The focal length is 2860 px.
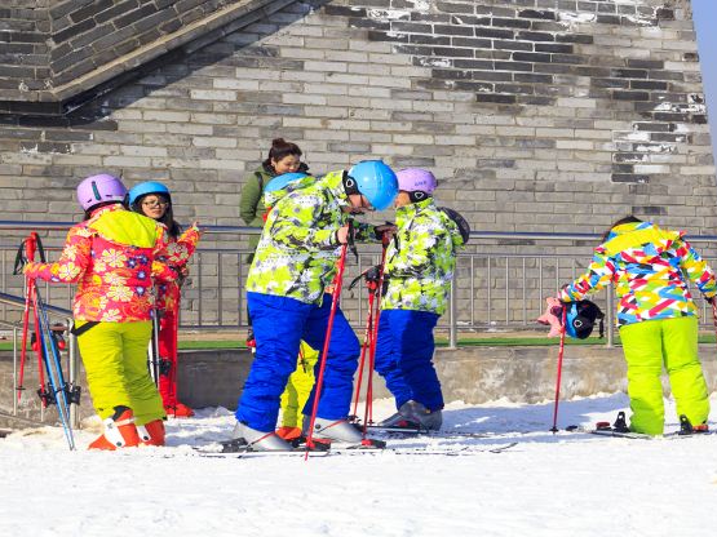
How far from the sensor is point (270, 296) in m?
16.3

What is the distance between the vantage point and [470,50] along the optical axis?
1529 inches

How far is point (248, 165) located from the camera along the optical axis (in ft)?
119

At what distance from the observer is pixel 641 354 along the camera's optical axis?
1939 cm

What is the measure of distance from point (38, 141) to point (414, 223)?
1498 cm

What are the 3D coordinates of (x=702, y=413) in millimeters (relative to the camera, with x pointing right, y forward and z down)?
(2342, 19480, 990)

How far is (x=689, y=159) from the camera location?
4096 cm

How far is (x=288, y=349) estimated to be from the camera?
16.3 metres

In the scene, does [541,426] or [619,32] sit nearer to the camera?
[541,426]

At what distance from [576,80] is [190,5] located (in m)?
6.51

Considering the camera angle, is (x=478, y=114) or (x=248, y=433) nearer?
(x=248, y=433)

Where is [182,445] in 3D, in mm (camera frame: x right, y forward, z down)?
(-1079, 17588, 1091)

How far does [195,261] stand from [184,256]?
696 centimetres

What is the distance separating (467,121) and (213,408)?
51.5 ft

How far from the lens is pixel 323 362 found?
16.5 m

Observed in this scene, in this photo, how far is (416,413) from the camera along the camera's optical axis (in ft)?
66.0

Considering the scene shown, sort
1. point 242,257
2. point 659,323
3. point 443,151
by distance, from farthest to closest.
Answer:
1. point 443,151
2. point 242,257
3. point 659,323

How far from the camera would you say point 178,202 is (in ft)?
117

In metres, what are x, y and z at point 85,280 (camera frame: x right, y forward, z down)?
(-1.64, 17.28, 0.07)

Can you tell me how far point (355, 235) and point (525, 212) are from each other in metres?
22.3

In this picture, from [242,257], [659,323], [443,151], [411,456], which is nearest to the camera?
[411,456]

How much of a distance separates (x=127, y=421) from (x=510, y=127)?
22.3 metres

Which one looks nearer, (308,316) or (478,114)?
(308,316)
